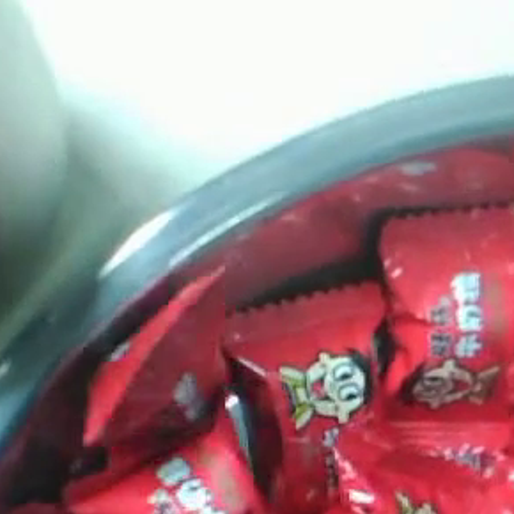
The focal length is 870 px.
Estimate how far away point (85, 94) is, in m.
0.17
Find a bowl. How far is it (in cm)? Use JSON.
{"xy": [293, 213], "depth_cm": 13.0}
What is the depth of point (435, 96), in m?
0.13
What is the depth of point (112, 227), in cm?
16.4
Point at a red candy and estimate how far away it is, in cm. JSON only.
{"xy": [463, 268], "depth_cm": 14.2}
